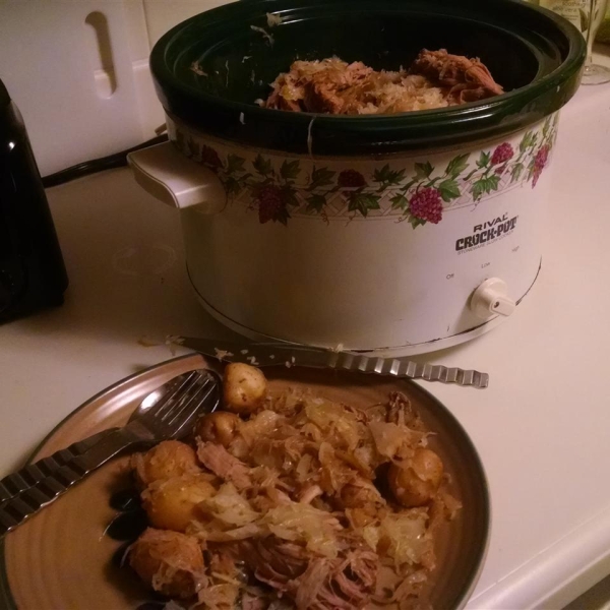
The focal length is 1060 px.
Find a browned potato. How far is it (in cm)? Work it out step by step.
Position in the image: (168, 562)
Endpoints: (135, 541), (199, 581)
Span in pixels = √((199 - 135)² + (581 - 541)²) = 75 px
True span ≈ 4.2 cm
Distance = focal length · true span / span in pixels = 1060 · 4.2 / 75 = 59.4 cm
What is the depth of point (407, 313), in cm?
71.6
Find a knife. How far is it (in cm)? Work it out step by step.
Position in the image: (328, 361)
Endpoints: (176, 343), (487, 379)
Span in pixels = √((487 - 176)² + (379 - 343)²) = 313 px
True span ≈ 21.7 cm
Distance = focal length · true span / span in pixels = 1060 · 21.7 / 313 = 73.5 cm
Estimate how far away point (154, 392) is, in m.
0.713
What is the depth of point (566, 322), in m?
0.806
